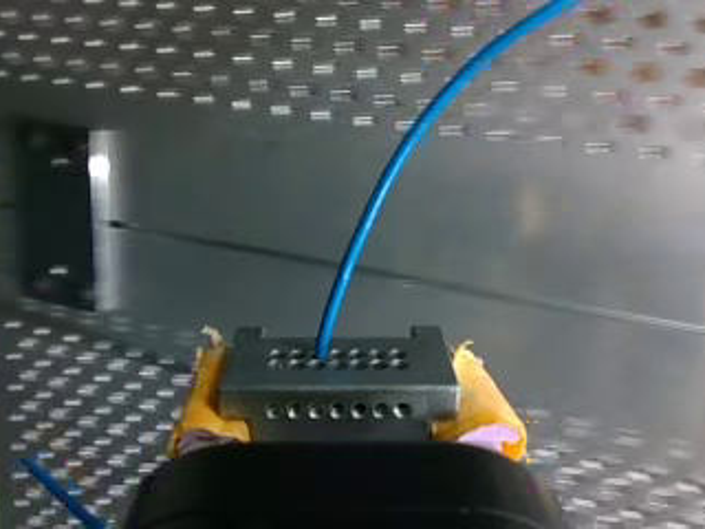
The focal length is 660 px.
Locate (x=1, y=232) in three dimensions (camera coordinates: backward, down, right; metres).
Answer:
(-0.369, -0.018, -0.198)

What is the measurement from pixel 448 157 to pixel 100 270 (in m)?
0.19

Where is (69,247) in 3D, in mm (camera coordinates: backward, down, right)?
(-355, -9, -153)

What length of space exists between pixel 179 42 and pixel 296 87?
6.2 centimetres

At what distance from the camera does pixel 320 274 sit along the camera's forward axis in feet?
1.06

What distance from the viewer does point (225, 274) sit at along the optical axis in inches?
13.29

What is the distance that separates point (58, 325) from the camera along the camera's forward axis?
373mm

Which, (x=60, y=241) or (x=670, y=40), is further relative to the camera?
(x=60, y=241)

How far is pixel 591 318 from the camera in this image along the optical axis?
0.29m

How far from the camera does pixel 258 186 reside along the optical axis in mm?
322

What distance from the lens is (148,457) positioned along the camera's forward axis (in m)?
0.38

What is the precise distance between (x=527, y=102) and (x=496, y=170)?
30 mm

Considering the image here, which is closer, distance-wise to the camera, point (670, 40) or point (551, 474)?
point (670, 40)

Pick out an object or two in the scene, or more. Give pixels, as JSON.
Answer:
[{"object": "connector", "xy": [338, 382]}, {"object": "blue cable", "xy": [408, 142]}]

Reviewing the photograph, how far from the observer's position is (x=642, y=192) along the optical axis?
0.913 ft

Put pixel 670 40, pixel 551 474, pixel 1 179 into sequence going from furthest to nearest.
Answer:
pixel 1 179
pixel 551 474
pixel 670 40

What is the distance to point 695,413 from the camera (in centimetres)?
29.0

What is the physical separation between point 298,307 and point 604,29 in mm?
181
